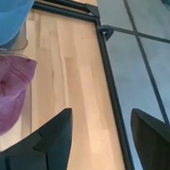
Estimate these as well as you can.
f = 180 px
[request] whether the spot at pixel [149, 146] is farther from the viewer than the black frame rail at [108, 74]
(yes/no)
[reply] no
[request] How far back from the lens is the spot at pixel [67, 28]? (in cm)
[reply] 65.9 cm
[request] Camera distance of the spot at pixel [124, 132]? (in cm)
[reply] 54.6 cm
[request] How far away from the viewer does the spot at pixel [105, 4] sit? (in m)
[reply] 2.328 m
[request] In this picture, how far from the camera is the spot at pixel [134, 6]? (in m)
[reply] 2.598 m
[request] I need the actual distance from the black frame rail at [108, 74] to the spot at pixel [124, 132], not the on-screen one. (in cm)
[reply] 20.3 cm
